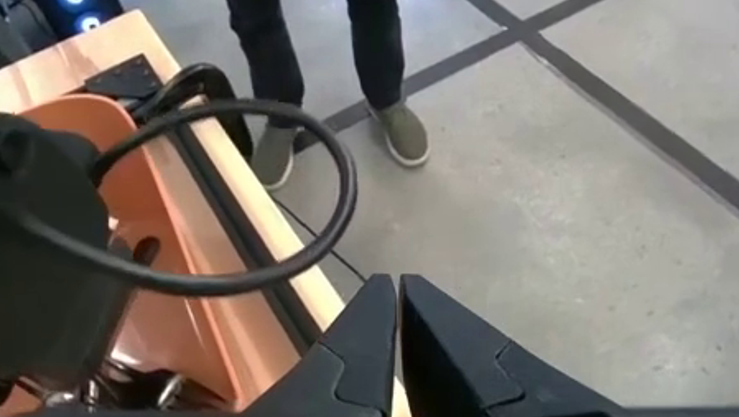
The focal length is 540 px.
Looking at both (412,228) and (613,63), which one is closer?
(412,228)

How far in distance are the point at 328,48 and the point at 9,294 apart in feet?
5.942

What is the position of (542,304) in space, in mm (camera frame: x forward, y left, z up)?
(1250, -398, -220)

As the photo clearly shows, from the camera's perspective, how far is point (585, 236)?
1.345 meters

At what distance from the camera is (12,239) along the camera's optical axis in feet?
0.445

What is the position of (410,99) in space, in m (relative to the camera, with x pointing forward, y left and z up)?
(1.671, -0.126, 0.337)

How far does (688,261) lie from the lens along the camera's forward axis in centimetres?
128.5

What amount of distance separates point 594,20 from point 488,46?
0.379 metres

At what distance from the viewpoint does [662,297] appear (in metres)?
1.238

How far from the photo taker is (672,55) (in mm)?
1690

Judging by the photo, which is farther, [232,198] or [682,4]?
[682,4]

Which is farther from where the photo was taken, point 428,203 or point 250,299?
point 428,203

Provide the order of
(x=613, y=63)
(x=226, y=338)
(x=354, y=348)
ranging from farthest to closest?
1. (x=613, y=63)
2. (x=226, y=338)
3. (x=354, y=348)

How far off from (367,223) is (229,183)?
1001 mm

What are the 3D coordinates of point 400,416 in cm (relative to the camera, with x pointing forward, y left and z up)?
(31.8, -1.8, -12.3)

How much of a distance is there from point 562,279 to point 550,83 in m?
0.678

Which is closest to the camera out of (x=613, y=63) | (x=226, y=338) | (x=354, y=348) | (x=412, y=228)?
(x=354, y=348)

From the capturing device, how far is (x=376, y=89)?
56.51 inches

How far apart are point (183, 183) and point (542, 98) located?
55.30 inches

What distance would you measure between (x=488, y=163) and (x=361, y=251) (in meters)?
0.440

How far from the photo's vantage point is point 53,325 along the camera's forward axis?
15.2 centimetres

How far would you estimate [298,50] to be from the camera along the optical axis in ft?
6.109

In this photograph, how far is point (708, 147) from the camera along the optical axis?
4.837ft
